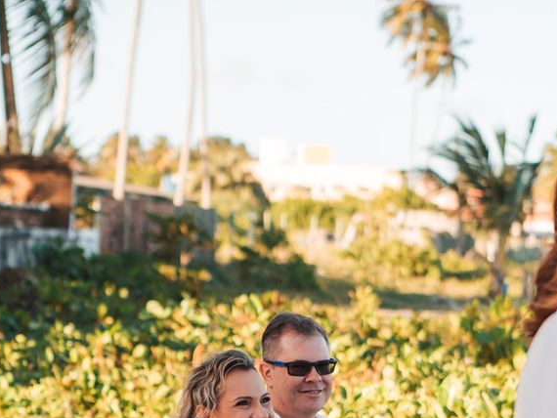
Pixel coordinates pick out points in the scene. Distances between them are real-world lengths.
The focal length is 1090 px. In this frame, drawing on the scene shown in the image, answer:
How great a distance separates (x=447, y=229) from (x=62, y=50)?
38.6 m

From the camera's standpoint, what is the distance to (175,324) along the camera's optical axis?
845 centimetres

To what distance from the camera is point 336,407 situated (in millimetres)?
5768

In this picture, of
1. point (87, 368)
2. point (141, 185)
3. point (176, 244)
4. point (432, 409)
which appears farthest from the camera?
point (141, 185)

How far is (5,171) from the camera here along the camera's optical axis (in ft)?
55.4

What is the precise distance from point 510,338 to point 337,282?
19.8 metres

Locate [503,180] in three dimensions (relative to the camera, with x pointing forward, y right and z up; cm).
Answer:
(1999, 413, 53)

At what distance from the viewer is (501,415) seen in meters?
5.28

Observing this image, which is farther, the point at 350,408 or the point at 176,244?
the point at 176,244

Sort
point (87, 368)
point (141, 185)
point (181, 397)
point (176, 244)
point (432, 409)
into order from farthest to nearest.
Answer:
point (141, 185), point (176, 244), point (87, 368), point (432, 409), point (181, 397)

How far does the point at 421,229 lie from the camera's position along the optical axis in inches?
1751

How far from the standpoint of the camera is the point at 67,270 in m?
16.1

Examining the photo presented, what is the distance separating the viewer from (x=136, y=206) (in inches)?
894

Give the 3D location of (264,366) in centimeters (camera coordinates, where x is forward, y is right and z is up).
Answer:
(374, -5, -54)

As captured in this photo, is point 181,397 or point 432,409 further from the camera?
point 432,409

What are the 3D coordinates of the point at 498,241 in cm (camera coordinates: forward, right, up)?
(2017, 408, -61)

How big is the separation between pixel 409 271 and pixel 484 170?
1096 centimetres

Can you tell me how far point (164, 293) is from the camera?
1620 cm

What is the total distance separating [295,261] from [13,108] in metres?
10.2

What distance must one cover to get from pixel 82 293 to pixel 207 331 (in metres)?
5.33

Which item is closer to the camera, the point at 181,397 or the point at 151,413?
the point at 181,397

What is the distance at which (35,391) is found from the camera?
6.57 meters

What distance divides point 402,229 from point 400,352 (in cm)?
3434
